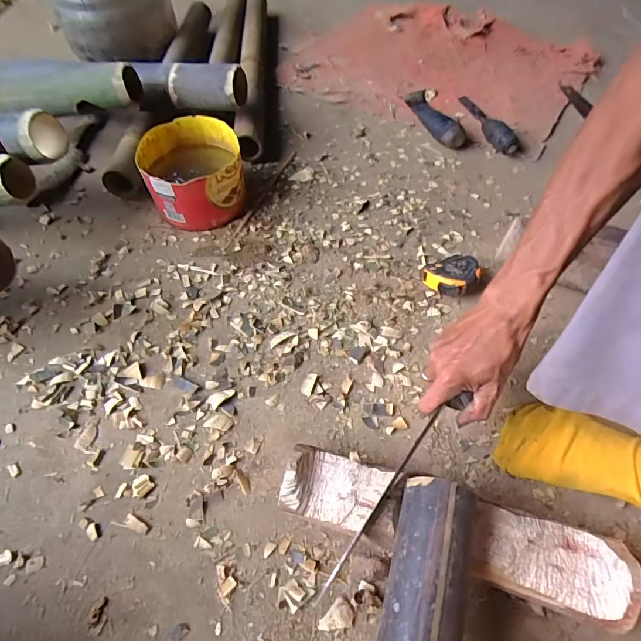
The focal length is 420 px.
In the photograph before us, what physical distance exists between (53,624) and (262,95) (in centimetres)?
78.0

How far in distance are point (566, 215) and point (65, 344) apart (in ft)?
1.887

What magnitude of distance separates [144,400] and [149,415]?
21 millimetres

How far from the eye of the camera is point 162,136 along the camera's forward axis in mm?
664

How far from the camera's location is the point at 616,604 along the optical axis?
0.344 meters

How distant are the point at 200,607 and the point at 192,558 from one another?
0.135 ft

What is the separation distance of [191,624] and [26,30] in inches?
58.89

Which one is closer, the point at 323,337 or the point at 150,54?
the point at 323,337

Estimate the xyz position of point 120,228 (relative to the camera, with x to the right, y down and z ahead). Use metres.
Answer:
(-0.316, -0.146, 0.668)

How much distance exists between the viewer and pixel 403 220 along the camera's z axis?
26.08 inches

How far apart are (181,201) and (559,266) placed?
1.620 ft

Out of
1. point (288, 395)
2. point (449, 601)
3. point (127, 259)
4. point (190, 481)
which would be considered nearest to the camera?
point (449, 601)

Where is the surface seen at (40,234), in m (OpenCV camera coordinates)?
(-0.435, -0.134, 0.656)

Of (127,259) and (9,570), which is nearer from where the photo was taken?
(9,570)

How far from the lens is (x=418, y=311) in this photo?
22.34 inches

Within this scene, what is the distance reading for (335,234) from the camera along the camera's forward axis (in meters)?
0.648

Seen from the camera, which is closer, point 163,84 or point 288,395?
point 288,395

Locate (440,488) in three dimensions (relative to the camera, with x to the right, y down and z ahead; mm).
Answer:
(99, 139, 347)

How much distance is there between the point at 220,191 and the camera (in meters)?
0.613

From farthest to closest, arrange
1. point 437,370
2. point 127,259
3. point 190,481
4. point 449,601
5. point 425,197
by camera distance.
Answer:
point 425,197, point 127,259, point 190,481, point 437,370, point 449,601

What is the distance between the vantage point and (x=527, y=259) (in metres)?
0.366

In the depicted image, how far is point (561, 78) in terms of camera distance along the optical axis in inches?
33.11

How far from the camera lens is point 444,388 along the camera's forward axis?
382 millimetres
